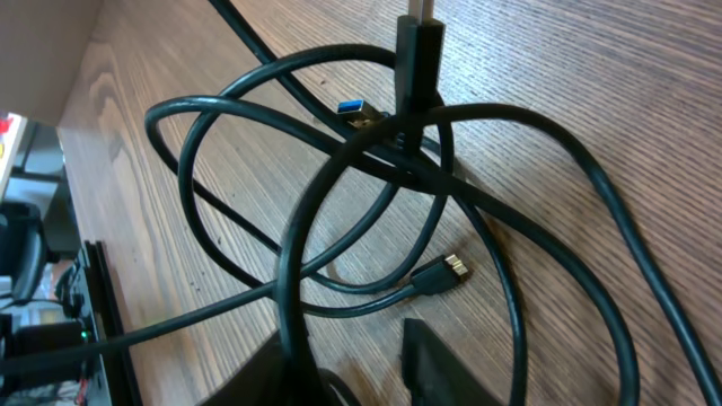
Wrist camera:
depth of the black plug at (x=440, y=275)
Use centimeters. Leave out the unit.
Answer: 17.8
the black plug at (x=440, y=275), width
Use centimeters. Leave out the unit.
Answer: 1.6
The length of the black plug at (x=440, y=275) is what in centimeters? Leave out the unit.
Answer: 2.6
